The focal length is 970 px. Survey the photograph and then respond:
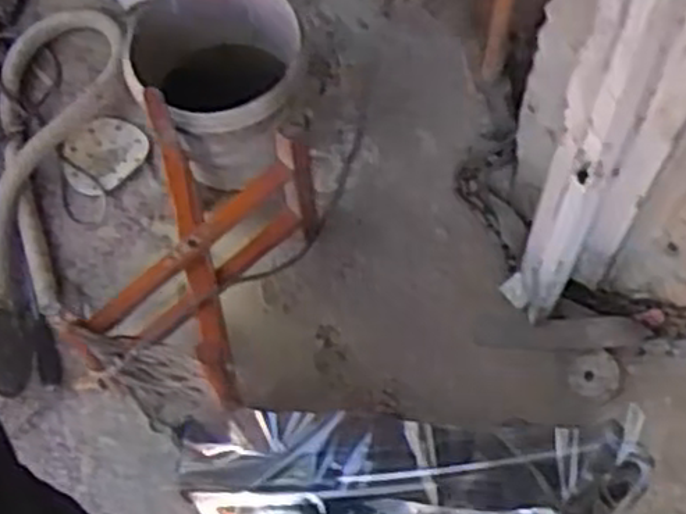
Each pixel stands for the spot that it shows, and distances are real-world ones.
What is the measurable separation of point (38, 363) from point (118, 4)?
0.718 meters

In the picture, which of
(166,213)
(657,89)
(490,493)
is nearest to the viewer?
(657,89)

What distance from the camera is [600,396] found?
1486 mm

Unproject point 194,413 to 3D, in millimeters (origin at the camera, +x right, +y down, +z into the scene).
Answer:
(-226, 239, 1492)

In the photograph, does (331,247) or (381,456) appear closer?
(381,456)

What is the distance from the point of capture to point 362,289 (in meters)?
1.623

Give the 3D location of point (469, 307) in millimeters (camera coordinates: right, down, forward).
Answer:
(208, 83, 1584)

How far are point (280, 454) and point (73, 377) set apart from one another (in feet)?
1.421

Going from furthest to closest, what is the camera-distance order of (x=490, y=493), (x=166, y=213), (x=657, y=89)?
(x=166, y=213)
(x=490, y=493)
(x=657, y=89)

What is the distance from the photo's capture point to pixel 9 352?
5.147ft

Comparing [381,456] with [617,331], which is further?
[617,331]

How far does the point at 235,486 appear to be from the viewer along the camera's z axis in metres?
1.306

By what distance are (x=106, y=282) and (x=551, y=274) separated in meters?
0.728

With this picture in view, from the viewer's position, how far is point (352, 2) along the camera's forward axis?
182.5 cm

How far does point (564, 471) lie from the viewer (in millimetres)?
1218

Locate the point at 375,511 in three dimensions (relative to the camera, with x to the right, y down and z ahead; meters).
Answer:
(0.042, 0.338, 1.272)

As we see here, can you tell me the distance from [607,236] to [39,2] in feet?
3.790

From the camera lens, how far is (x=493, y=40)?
5.293 feet

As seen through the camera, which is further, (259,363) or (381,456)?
(259,363)

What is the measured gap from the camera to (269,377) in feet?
5.046

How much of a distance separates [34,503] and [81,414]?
31.31 inches

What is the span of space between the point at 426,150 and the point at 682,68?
0.699 meters

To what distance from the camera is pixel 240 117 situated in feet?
4.790
